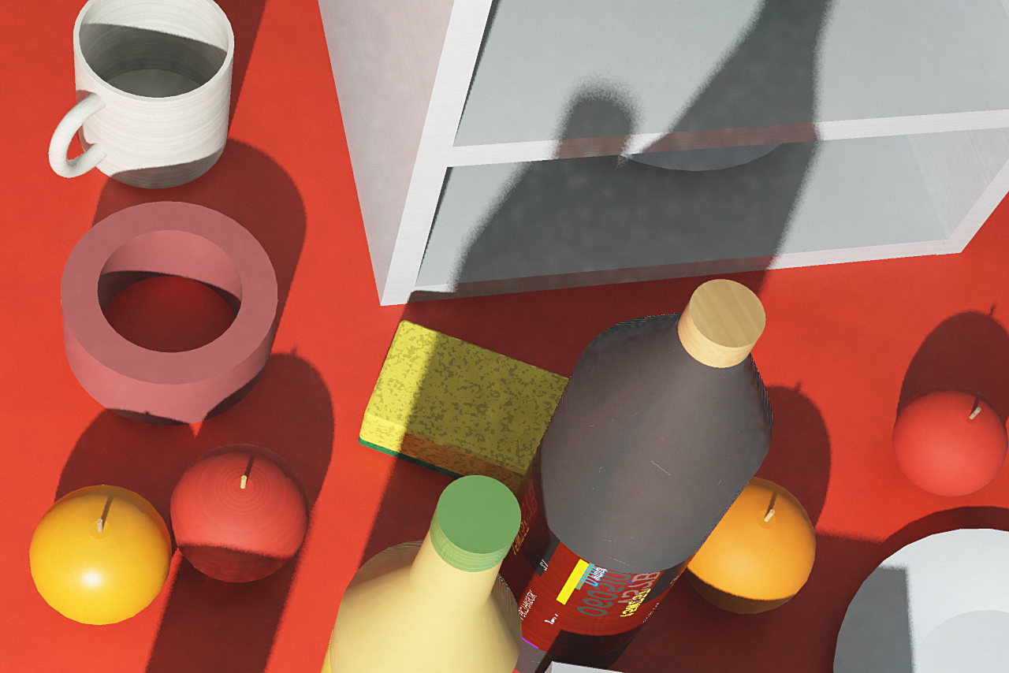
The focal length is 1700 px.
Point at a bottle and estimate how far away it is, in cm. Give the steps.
Position in the image: (636, 474)
Edges: (542, 437), (719, 519)
Size in the image = √((719 − 542)² + (519 − 437)²) = 195 px
Physical size ≈ 8.5 cm
Distance = focal length × physical size / size in the image = 1700 × 8.5 / 195 = 74.1 cm
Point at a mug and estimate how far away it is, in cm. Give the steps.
Position in the image: (150, 67)
Edges: (76, 86), (230, 98)
Size in the image = √((230 − 76)² + (98 − 86)²) = 154 px
Physical size ≈ 8.4 cm
Distance = focal length × physical size / size in the image = 1700 × 8.4 / 154 = 92.7 cm
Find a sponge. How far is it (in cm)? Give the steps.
Position in the image: (459, 407)
Edges: (439, 472), (483, 349)
Size in the image = √((483 − 439)² + (472 − 349)²) = 131 px
Physical size ≈ 7.2 cm
Distance = focal length × physical size / size in the image = 1700 × 7.2 / 131 = 93.4 cm
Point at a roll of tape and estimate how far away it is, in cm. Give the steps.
Position in the image: (172, 253)
Edges: (169, 202), (169, 425)
Size in the image = 425 − 202 = 223 px
Physical size ≈ 12.2 cm
Distance = focal length × physical size / size in the image = 1700 × 12.2 / 223 = 93.0 cm
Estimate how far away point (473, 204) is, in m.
1.008
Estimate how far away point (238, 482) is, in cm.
84.1
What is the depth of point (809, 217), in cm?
104.9
